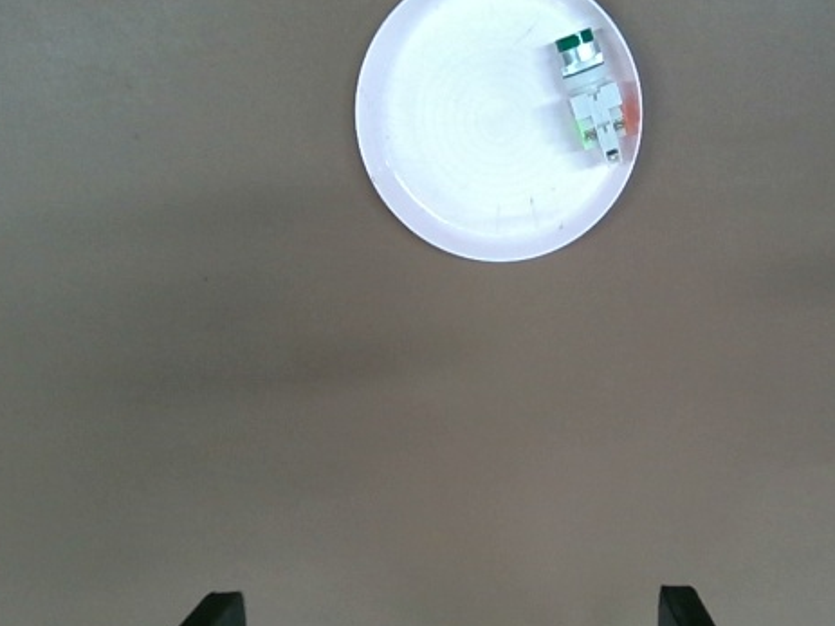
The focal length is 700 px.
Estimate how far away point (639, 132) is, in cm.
45.5
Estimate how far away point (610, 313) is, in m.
0.517
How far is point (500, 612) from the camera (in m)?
0.624
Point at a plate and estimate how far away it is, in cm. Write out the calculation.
Pixel: (473, 152)
Endpoints: (356, 112), (641, 112)
Span in the image = 641 - 356 = 285 px
Actual span: about 18.6 cm
Depth = focal length * actual span / span in the image = 700 * 18.6 / 285 = 45.7 cm
